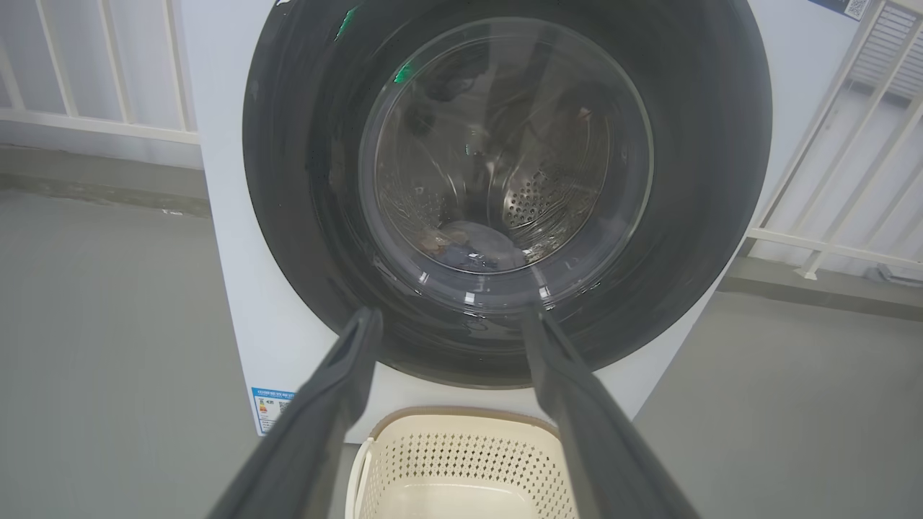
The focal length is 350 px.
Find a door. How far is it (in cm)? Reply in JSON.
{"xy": [302, 181], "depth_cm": 30.7}
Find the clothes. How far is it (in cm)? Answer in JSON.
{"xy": [471, 246], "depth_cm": 40.6}
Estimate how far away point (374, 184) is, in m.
0.350
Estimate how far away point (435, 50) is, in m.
0.290
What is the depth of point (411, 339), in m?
0.385
